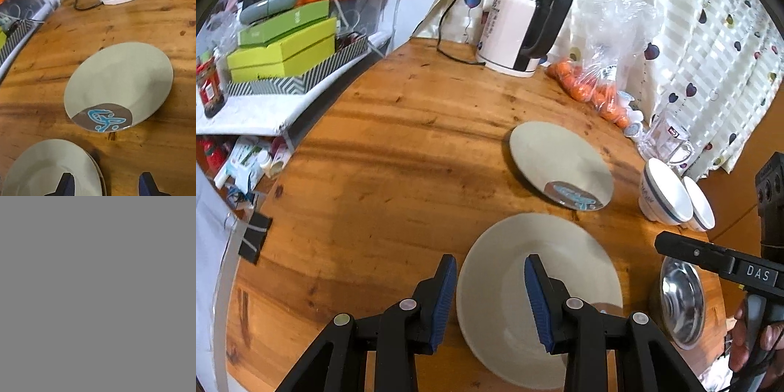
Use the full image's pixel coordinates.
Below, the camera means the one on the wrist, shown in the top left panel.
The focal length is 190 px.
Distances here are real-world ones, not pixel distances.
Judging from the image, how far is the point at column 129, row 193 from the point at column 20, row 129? 21.6 centimetres.
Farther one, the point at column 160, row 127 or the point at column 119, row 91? The point at column 119, row 91.
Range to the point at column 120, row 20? 36.9 centimetres.
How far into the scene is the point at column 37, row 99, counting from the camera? 32.5 centimetres.
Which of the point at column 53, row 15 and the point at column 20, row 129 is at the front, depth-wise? The point at column 20, row 129.
